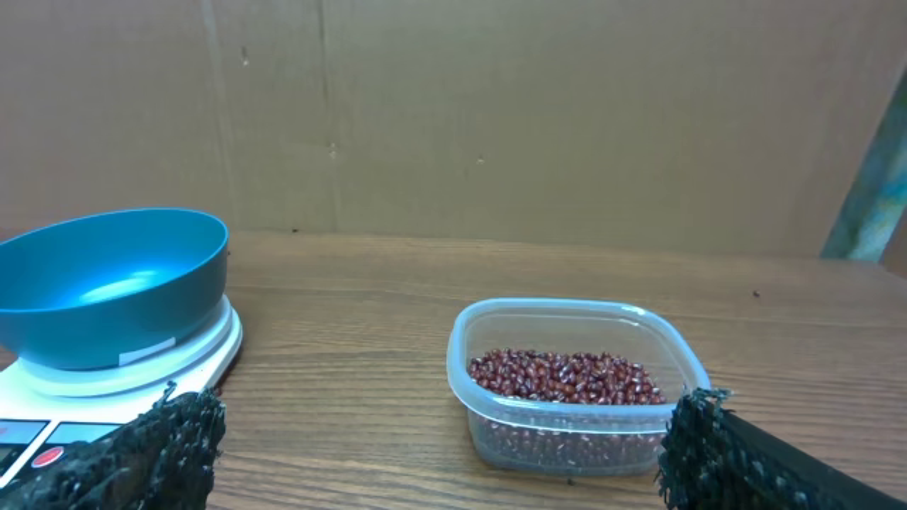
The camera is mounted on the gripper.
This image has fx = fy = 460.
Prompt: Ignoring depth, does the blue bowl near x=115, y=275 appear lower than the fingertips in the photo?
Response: No

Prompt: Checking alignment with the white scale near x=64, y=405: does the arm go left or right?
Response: Left

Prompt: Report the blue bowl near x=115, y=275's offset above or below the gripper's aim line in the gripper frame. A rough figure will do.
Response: Down: 11 cm

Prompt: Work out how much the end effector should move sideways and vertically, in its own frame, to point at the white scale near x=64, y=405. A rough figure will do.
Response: Left: 26 cm; down: 15 cm

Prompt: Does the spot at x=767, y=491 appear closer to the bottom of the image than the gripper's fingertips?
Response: Yes

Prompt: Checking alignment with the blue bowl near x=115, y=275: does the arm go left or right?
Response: Left

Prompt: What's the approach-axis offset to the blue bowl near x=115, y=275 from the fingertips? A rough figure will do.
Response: ~28 cm

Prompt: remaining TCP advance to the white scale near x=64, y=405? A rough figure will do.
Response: ~16 cm

